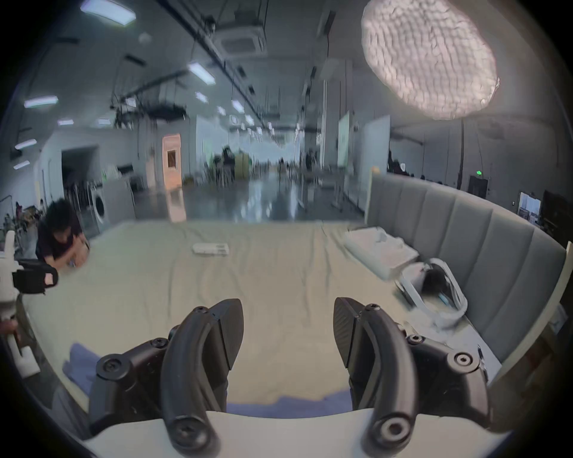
Is the spot at (x=289, y=207) nearer the camera than the spot at (x=265, y=244), or is it the reverse?
[a] the spot at (x=265, y=244) [b] the spot at (x=289, y=207)
[a] the spot at (x=265, y=244)
Between the spot at (x=377, y=127) and the spot at (x=316, y=205), how much farther out is the latter?
[a] 4484 mm [b] 1873 mm [c] 1210 mm [d] 2898 mm
[c] 1210 mm
Check if the spot at (x=136, y=241) is closer to camera than the spot at (x=402, y=340).
[a] Yes [b] No
[b] No
